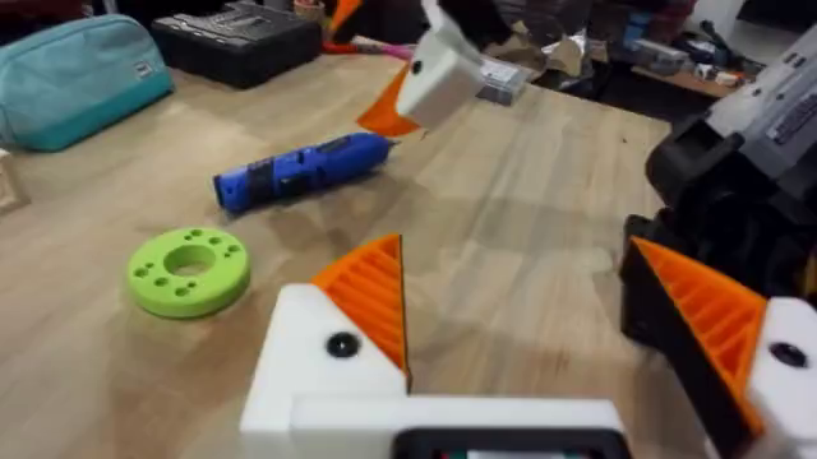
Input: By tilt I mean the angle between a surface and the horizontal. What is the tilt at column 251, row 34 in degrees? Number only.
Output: 4
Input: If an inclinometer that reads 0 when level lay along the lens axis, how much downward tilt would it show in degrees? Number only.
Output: 37
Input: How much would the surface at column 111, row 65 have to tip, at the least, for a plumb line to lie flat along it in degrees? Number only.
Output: 24
